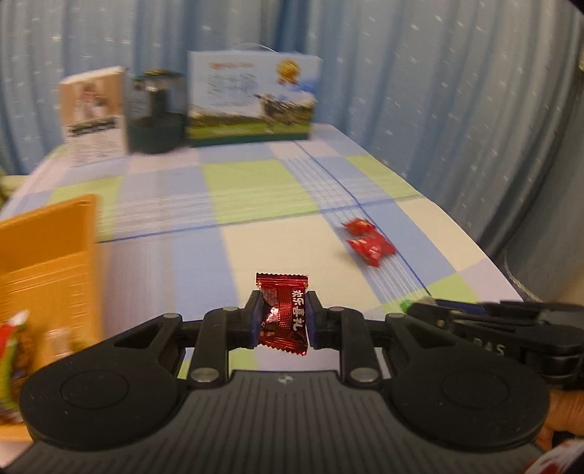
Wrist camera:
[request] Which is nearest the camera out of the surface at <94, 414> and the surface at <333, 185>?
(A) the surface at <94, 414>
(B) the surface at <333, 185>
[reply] A
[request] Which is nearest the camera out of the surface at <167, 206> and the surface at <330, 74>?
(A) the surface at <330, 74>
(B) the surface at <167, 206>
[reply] B
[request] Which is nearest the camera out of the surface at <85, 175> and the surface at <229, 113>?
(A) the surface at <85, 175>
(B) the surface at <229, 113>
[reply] A
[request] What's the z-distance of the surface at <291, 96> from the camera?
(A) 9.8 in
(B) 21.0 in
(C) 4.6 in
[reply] B
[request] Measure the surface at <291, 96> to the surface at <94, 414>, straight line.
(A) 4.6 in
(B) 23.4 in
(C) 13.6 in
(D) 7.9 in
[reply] B
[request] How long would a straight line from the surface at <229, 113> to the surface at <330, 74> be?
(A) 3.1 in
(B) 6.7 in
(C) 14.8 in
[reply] C
